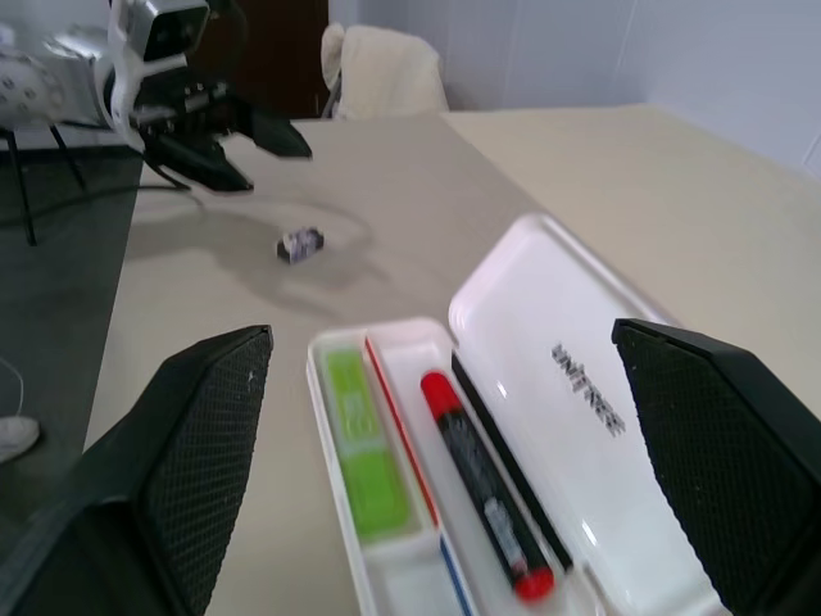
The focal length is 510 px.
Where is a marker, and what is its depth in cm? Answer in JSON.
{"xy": [480, 493], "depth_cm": 24.0}
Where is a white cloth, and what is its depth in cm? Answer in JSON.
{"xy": [386, 71], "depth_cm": 112.8}
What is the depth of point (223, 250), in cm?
41.7
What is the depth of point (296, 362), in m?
0.319
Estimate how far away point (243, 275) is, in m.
0.392
